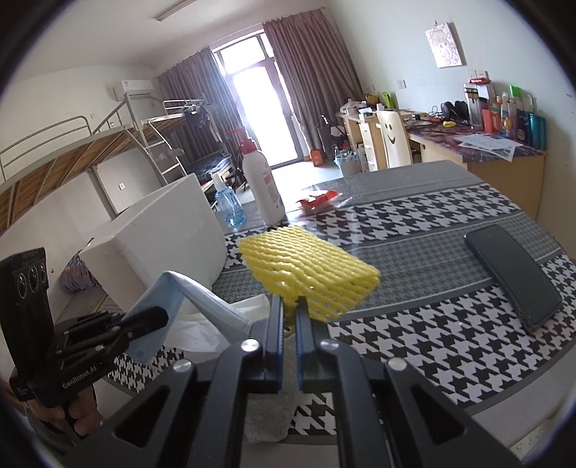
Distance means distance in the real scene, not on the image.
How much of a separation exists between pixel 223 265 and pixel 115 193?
9.358 ft

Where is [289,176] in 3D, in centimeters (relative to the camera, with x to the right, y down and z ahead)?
(1.6, -105.3, 328.9)

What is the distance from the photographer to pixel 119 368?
227 millimetres

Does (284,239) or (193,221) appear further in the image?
(193,221)

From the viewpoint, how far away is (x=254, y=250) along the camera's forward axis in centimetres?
17.0

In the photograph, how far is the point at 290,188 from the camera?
285.3 cm

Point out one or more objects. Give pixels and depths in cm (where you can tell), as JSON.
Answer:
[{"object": "blue sanitizer bottle", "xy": [228, 203], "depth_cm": 47.4}, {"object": "dark phone", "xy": [513, 274]}, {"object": "crumpled white tissue", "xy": [216, 324]}]

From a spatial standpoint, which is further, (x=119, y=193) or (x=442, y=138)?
(x=119, y=193)

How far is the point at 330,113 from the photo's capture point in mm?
3159

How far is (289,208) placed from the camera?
479 millimetres

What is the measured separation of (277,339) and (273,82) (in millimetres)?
4105

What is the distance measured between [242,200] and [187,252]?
2.87m

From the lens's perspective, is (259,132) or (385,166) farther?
(259,132)

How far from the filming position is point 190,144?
356.6 cm

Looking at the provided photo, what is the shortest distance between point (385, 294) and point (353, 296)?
12.8 cm

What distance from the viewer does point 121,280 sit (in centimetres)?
22.2

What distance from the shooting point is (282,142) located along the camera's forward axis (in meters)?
3.67

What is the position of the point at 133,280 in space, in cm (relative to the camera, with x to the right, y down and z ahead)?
(-18.3, 4.2, 21.1)
